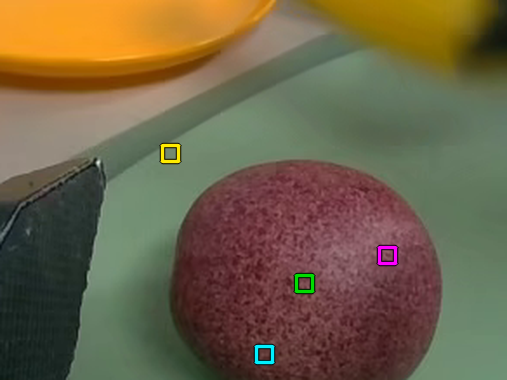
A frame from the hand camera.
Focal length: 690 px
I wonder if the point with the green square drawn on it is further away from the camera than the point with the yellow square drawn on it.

no

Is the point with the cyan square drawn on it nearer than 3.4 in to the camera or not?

no

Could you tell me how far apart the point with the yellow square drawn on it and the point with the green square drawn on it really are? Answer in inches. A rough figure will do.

around 5 in

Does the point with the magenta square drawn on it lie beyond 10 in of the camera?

no

